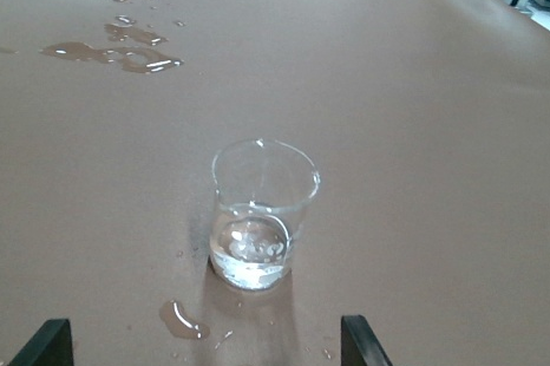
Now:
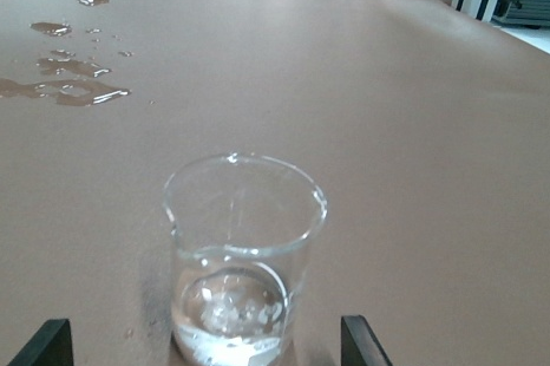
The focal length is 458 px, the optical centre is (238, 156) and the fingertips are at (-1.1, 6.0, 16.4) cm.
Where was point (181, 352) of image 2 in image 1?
[214, 269]
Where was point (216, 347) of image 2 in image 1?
[238, 268]
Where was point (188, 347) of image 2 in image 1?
[219, 266]
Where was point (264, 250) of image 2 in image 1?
[276, 209]
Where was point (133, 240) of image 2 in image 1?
[184, 189]
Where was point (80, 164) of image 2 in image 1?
[143, 126]
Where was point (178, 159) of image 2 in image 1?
[220, 127]
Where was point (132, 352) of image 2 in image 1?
[181, 266]
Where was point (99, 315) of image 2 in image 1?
[159, 241]
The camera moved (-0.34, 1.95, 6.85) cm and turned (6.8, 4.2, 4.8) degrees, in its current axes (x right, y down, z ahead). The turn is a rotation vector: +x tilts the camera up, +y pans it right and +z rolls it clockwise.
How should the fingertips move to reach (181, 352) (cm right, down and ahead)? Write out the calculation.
Same point in image 1: (214, 269)
Lens distortion: small, but the shift is too small to rely on once the turn is undone
Depth ≈ 16.8 cm
Right of the camera = (x - centre x) × depth / focal length = (181 - 238) × 16.8 / 458 = -2.1 cm
Down from the camera = (y - centre y) × depth / focal length = (352 - 156) × 16.8 / 458 = 7.2 cm
From the fingertips = (right, down, depth) - fingertips = (-2.1, 7.2, 16.8) - (-1.1, 6.0, 16.4) = (-1.0, 1.2, 0.4) cm
Between the fingers? maybe
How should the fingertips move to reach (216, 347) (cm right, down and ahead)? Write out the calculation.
Same point in image 1: (238, 268)
Lens distortion: small
Corrected for the turn = (238, 268) rotated by (-6.8, -4.2, -4.8) degrees = (216, 329)
Parallax in y = 329 - 347 = -18 px
Pixels from centre = 329 - 156 = 173 px
Depth = (focal length × move down - pixels from centre × move ahead) / parallax = (458 × 1.95 - 173 × 6.85) / (-18) = (893.1 - 1185.05) / (-18) = -291.95 / (-18) = 16.2 cm
Right of the camera = (x - centre x) × depth / focal length = (216 - 238) × 16.2 / 458 = -0.8 cm
Down from the camera = (y - centre y) × depth / focal length = (347 - 156) × 16.2 / 458 = 6.8 cm
From the fingertips = (right, down, depth) - fingertips = (-0.8, 6.8, 16.2) - (-1.1, 6.0, 16.4) = (0.3, 0.8, -0.2) cm
Between the fingers? yes
